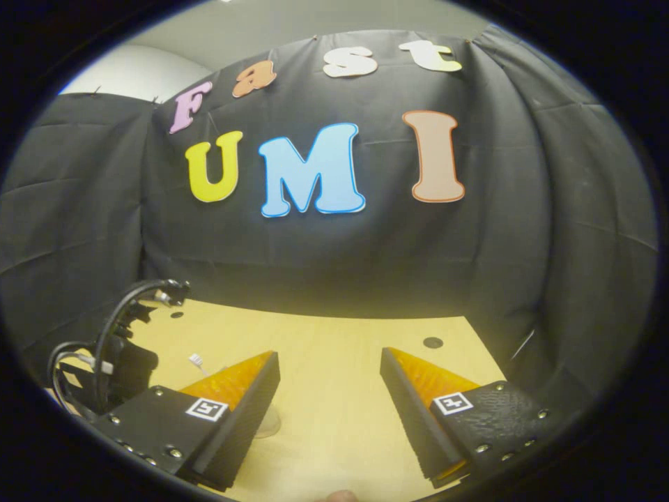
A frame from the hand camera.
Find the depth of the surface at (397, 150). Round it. roughly 54 cm
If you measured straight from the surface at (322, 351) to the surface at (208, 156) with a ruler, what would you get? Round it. roughly 93 cm
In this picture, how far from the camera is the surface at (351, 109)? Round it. roughly 56 cm
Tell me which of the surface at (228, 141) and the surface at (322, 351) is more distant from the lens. the surface at (228, 141)
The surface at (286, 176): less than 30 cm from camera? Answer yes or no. no
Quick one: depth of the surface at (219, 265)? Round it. roughly 81 cm
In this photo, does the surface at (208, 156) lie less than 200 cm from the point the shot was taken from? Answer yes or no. yes
